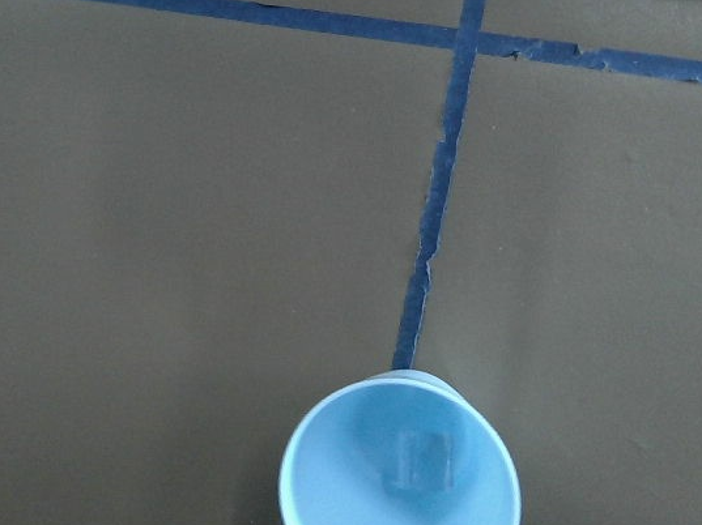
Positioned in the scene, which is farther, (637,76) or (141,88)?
(141,88)

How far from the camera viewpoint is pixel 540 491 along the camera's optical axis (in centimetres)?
26.7

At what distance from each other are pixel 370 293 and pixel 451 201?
0.182 ft

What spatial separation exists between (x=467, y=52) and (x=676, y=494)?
21.3cm

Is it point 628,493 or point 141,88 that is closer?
point 628,493

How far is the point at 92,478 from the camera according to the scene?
0.291 metres

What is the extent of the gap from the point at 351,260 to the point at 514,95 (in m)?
0.104

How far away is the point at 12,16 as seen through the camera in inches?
11.86

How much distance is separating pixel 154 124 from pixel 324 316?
124 millimetres

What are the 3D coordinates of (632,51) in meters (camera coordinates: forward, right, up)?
(0.267, 0.122, 0.092)

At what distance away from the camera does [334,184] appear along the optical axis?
281mm

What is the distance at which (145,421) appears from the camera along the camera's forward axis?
0.946 ft

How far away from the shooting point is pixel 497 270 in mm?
272

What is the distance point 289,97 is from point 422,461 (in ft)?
0.576

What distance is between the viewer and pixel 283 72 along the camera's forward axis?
11.21 inches

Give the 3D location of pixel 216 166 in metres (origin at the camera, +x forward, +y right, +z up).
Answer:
(0.287, -0.064, 0.046)

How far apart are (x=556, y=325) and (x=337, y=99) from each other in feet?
0.466

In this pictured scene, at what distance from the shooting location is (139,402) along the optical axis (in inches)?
11.38

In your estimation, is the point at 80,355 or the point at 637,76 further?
the point at 80,355

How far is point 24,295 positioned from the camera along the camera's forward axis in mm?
297

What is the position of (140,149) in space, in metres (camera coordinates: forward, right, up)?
(0.292, -0.102, 0.055)
